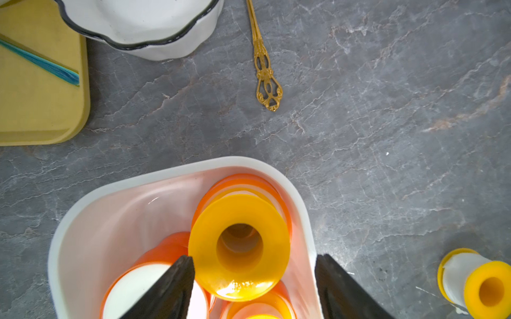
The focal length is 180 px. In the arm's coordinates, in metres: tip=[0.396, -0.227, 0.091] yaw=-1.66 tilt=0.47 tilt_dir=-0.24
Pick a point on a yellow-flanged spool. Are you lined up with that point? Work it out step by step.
Yellow-flanged spool: at (239, 247)
Going straight down, the gripper lands at: (252, 246)
Error right in the image ≈ -0.008 m
Error up in the image ≈ -0.002 m
Image right, in the arm's axes = (cos(yaw), sin(yaw)) = (cos(-1.66), sin(-1.66)) = (-0.089, -0.996)
Image up, in the arm's axes = (-sin(yaw), cos(yaw)) = (0.996, -0.089)
Move = error right * image right + error up * image up = -0.008 * (-0.089, -0.996) + (-0.002) * (0.996, -0.089) = (-0.001, 0.008) m
New position = tip + move = (0.396, -0.227) + (-0.001, 0.008) = (0.395, -0.219) m
Length of the move = sqrt((-0.001)^2 + 0.008^2) = 0.008 m
Lined up (within 0.02 m)? 0.008 < 0.02, so yes
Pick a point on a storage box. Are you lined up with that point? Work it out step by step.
Storage box: at (235, 161)
Going straight down, the gripper lands at: (252, 246)
Error right in the image ≈ -0.011 m
Error up in the image ≈ 0.050 m
Image right, in the arm's axes = (cos(yaw), sin(yaw)) = (cos(-1.66), sin(-1.66)) = (-0.089, -0.996)
Image up, in the arm's axes = (-sin(yaw), cos(yaw)) = (0.996, -0.089)
Move = error right * image right + error up * image up = -0.011 * (-0.089, -0.996) + 0.050 * (0.996, -0.089) = (0.051, 0.007) m
New position = tip + move = (0.396, -0.227) + (0.051, 0.007) = (0.447, -0.220) m
Length of the move = sqrt(0.051^2 + 0.007^2) = 0.051 m
Lined up (within 0.02 m)? 0.051 >= 0.02, so no
